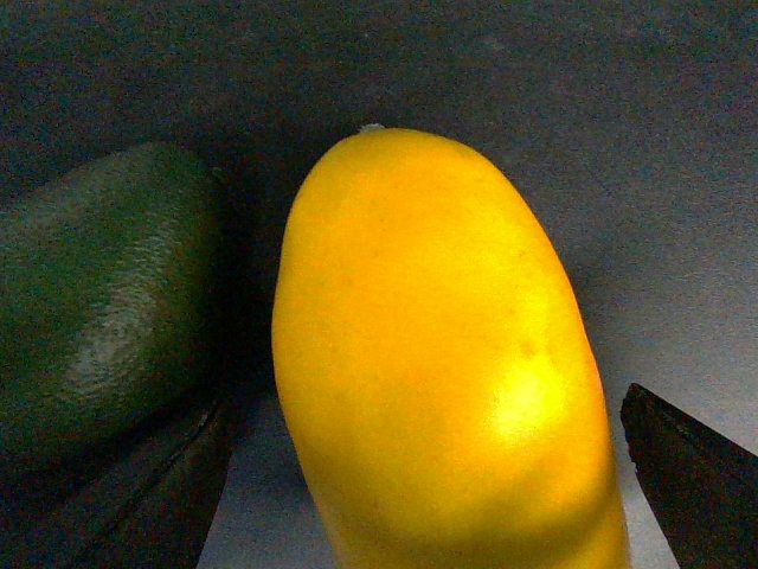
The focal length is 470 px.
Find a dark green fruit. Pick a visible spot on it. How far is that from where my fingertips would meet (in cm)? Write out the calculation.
Where the fingertips would meet: pixel (416, 396), depth ≈ 10.0 cm
Dark green fruit: pixel (101, 296), depth ≈ 8.7 cm
Ahead = object depth - fingertip depth = 8.7 - 10.0 = -1.3 cm
Right of the fingertips ≈ -5.9 cm
Down from the fingertips ≈ -2.1 cm
Distance = √(ahead² + right² + down²) = √((-1.3)² + (-5.9)² + (-2.1)²) = 6.4 cm
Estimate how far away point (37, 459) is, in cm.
8.7
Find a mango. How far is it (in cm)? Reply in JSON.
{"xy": [438, 356], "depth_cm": 6.7}
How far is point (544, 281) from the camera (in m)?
0.07
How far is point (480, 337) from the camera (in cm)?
6.8
